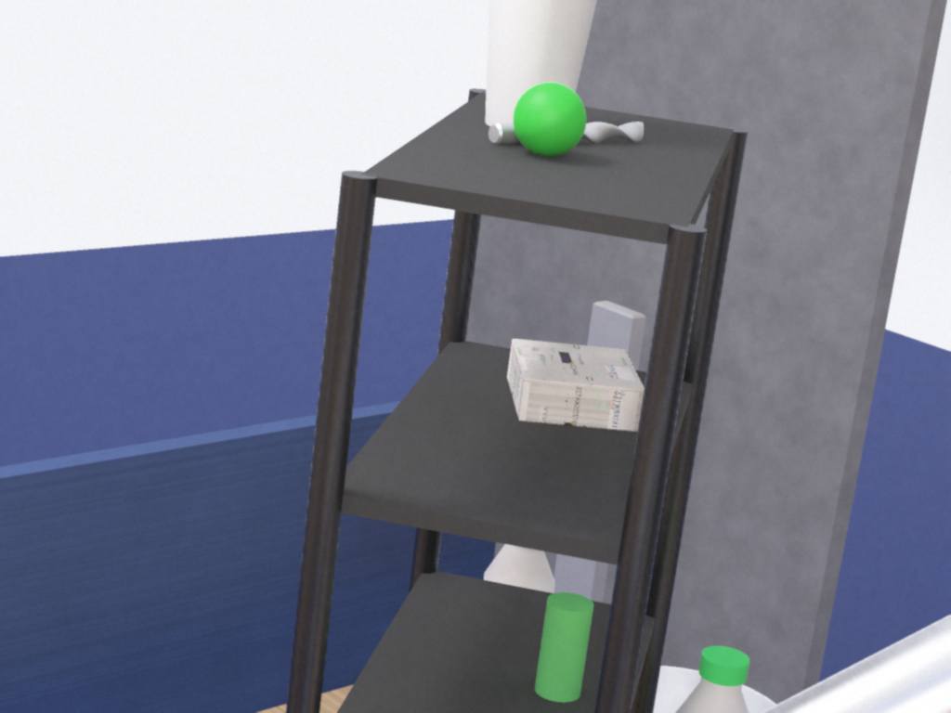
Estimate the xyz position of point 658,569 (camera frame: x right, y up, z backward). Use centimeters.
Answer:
(12.3, -14.2, -130.3)

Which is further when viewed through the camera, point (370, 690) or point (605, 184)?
point (370, 690)

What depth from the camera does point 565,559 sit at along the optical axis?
331.5cm

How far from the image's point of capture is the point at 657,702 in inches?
59.94

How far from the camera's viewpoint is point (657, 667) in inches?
52.18

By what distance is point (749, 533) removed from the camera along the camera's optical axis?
10.633ft

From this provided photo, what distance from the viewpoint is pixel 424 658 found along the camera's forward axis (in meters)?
1.210

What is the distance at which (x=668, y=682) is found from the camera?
1.527 m

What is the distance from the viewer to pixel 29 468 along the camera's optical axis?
1421 millimetres

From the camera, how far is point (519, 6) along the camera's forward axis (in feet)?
3.587

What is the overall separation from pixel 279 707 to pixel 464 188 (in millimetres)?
670

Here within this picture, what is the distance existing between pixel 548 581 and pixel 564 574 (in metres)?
1.821

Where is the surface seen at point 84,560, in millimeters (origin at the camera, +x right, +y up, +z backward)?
(-295, -153, -1468)

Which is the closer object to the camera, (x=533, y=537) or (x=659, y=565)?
(x=533, y=537)

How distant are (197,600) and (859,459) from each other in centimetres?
175.9

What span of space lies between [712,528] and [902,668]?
8.337 ft

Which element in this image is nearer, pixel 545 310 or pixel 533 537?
pixel 533 537
